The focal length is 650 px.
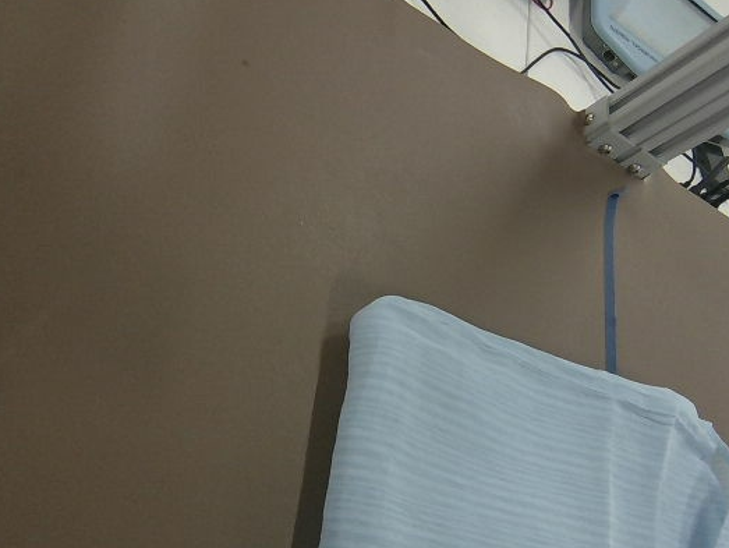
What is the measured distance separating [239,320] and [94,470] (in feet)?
0.28

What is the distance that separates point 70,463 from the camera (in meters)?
0.23

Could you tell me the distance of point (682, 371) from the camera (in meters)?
0.46

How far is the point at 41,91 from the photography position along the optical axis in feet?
0.92

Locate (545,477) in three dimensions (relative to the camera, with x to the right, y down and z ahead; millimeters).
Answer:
(99, 111, 352)

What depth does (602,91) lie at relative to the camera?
2.420 feet

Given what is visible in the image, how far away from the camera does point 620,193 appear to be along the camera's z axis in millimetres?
490

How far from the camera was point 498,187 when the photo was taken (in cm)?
41.9

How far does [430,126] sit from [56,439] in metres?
0.27

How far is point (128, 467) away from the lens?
244mm

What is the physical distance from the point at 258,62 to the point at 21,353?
7.62 inches

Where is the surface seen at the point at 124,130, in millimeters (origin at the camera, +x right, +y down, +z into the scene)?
(-108, -65, 294)

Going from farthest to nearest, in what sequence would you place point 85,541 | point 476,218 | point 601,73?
1. point 601,73
2. point 476,218
3. point 85,541

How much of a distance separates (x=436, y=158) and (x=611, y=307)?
0.16m

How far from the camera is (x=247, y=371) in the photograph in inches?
11.18

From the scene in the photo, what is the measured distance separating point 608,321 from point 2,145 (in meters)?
0.36

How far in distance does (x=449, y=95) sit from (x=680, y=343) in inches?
9.55

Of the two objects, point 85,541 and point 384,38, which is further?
point 384,38

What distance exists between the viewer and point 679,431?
16.72 inches

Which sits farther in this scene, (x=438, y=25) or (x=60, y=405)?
(x=438, y=25)

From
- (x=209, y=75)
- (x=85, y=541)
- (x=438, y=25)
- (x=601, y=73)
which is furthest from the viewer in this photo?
(x=601, y=73)

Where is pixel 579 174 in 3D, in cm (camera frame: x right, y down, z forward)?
(15.4, -7.1, 46.9)
